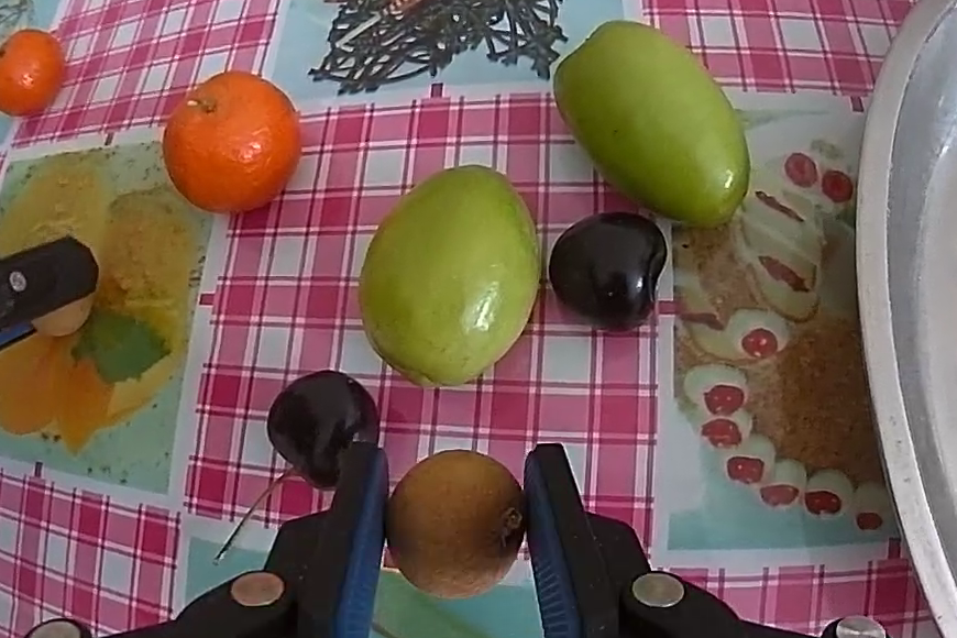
To grasp the tangerine at (230, 141), the gripper must open about four centimetres.
The nearer to the camera, of the tangerine at (230, 141) and the dark cherry at (609, 260), is the dark cherry.
